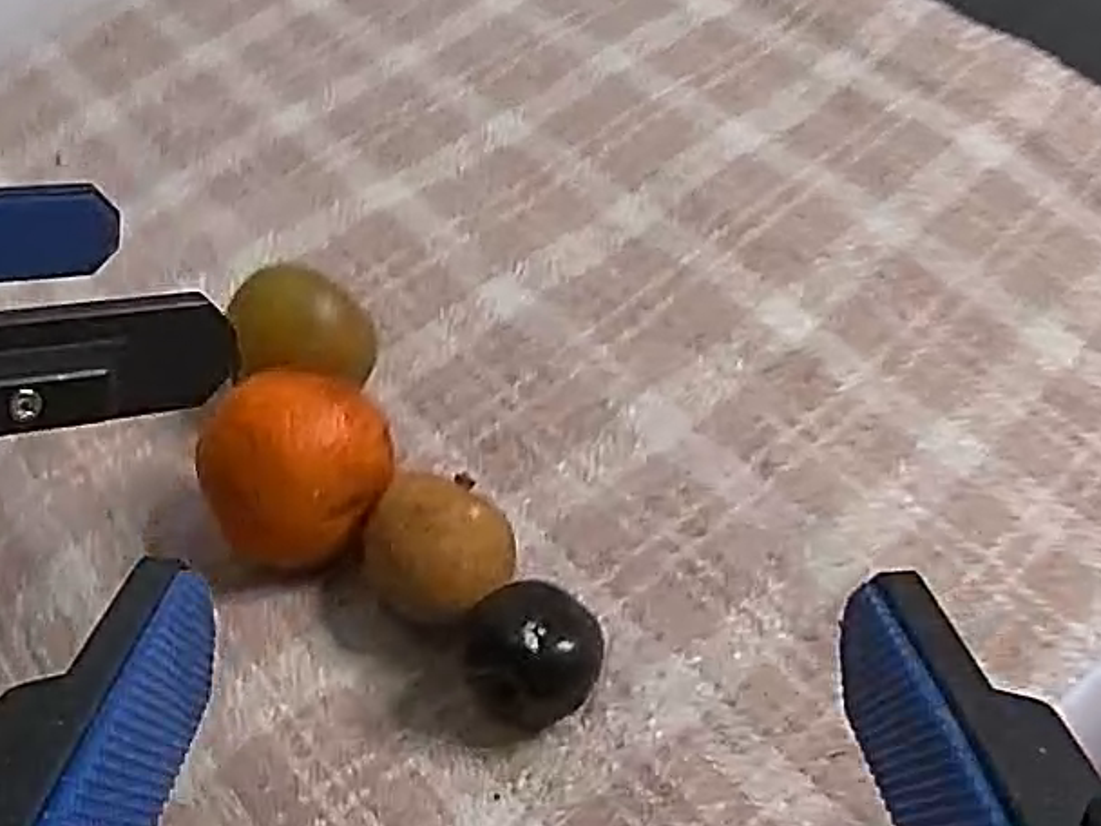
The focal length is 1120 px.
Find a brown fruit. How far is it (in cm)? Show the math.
Pixel: (435, 546)
Opposite edges: (372, 588), (490, 501)
Size in pixels = √((490 − 372)² + (588 − 501)²) = 147 px
Real size ≈ 2.7 cm
Depth = focal length × real size ÷ size in pixels = 1120 × 2.7 ÷ 147 = 20.6 cm
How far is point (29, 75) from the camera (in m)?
0.347
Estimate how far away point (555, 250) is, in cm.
26.4
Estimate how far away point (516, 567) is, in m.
0.211
